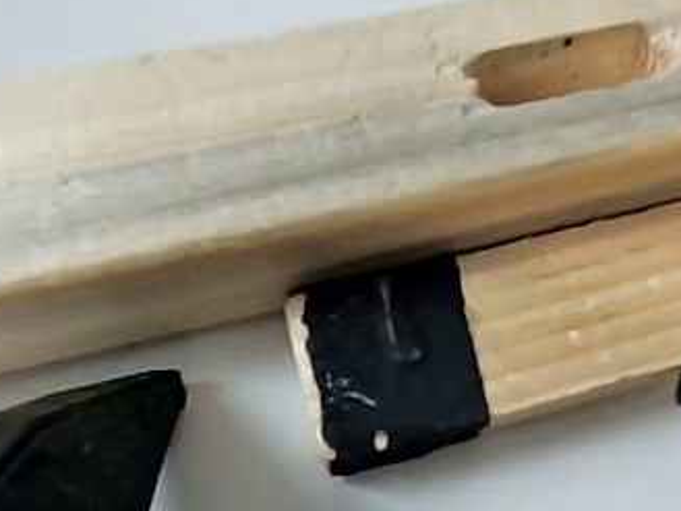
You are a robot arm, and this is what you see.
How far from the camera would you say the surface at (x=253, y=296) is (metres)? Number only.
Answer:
0.100
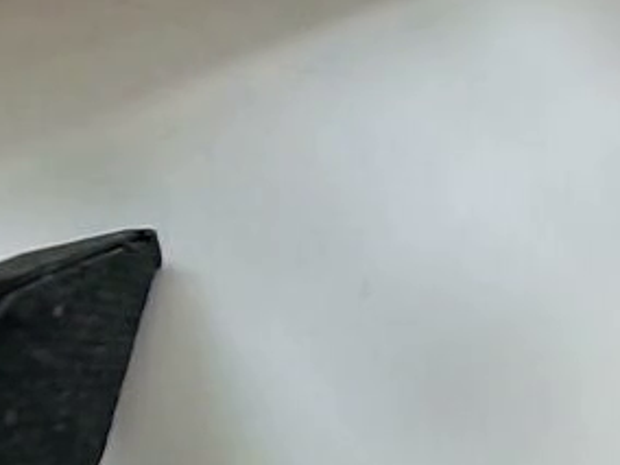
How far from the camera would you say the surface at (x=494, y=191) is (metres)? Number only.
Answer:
0.120
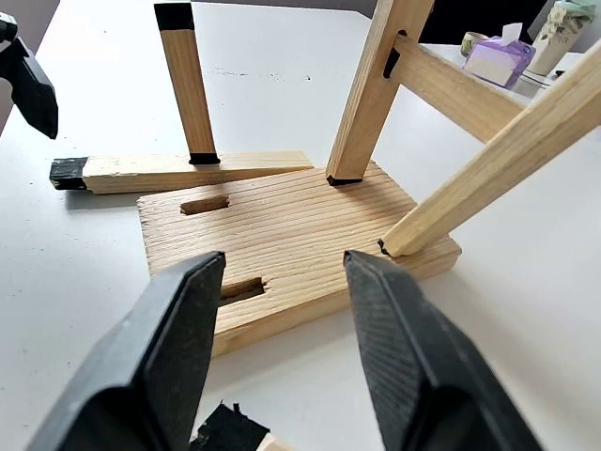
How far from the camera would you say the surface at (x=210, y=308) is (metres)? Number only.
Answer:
0.089
